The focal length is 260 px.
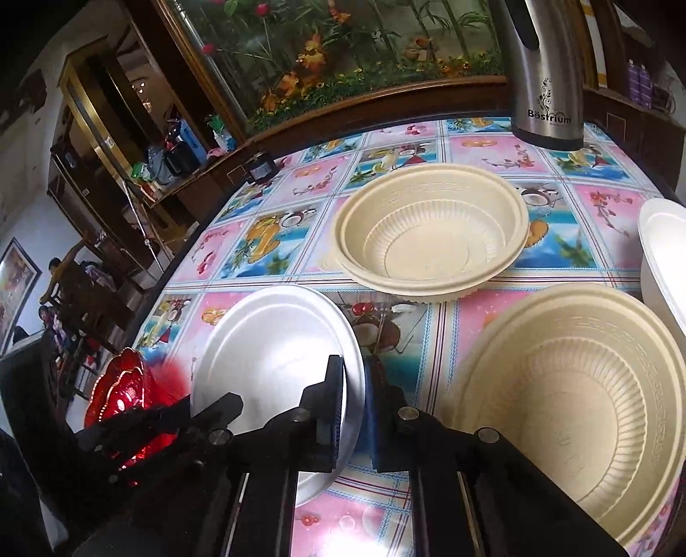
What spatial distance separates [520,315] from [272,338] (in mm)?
149

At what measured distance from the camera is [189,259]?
0.41m

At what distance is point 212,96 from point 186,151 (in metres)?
0.45

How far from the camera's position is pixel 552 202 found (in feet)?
0.64

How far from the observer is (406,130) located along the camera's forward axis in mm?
410

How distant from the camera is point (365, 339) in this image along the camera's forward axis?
0.18 meters

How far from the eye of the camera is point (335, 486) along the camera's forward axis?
127 millimetres

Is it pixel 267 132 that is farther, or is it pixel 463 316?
pixel 267 132

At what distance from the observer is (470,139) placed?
0.32m

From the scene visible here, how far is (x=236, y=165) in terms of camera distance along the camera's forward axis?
1268 millimetres

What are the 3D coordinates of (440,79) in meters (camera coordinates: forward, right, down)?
(0.781, 0.376, -0.898)

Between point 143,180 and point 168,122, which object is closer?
point 168,122

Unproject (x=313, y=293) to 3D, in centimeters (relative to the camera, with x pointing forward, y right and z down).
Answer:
(14.6, -2.1, -0.1)

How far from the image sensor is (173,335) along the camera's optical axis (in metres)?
0.28

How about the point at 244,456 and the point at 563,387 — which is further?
the point at 563,387

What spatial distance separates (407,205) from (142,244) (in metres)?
3.91

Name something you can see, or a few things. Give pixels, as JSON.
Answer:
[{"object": "white bowl", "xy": [665, 257]}, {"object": "steel kettle", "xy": [545, 73]}]

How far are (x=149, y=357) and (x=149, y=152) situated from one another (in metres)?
1.82
